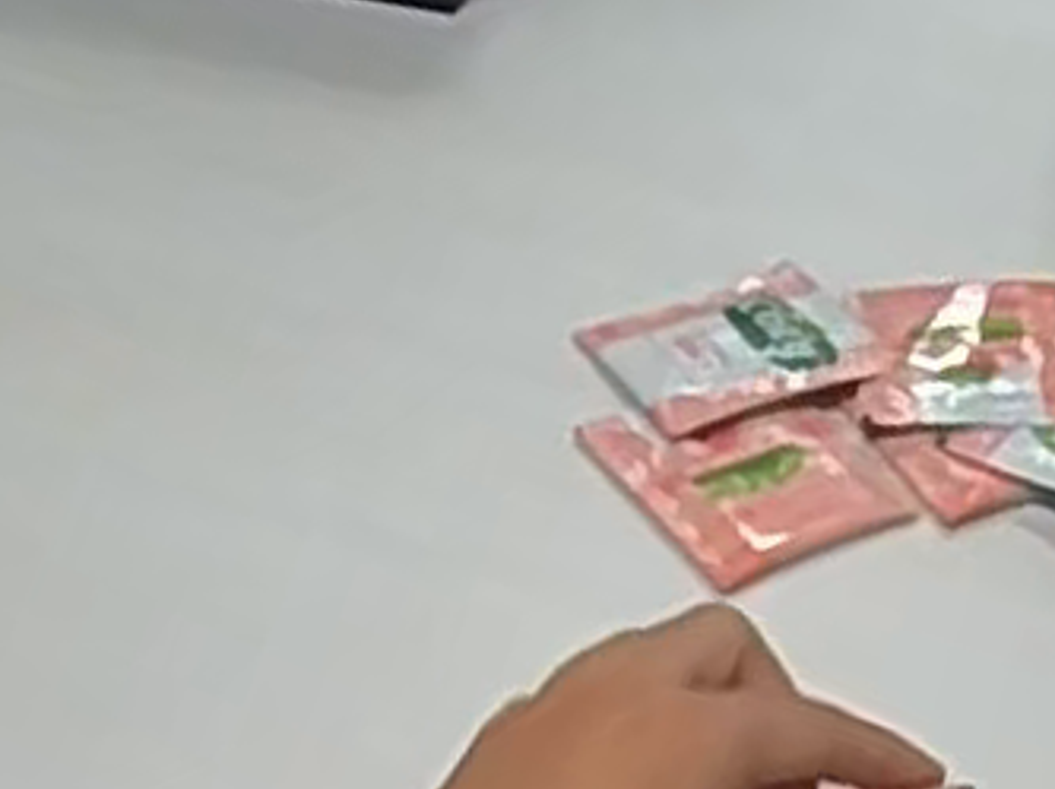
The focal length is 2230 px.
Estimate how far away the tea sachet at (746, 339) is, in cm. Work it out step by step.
Edge pixels: (611, 385), (854, 306)
True span ≈ 7.4 cm
Apparent span = √((854 − 611)² + (385 − 306)²) = 256 px
Distance = focal length × true span ÷ apparent span = 2230 × 7.4 ÷ 256 = 64.5 cm
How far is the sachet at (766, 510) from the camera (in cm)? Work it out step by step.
Edge pixels: (573, 433), (915, 514)
True span ≈ 9.6 cm
Apparent span = √((915 − 573)² + (514 − 433)²) = 351 px
Distance = focal length × true span ÷ apparent span = 2230 × 9.6 ÷ 351 = 61.0 cm
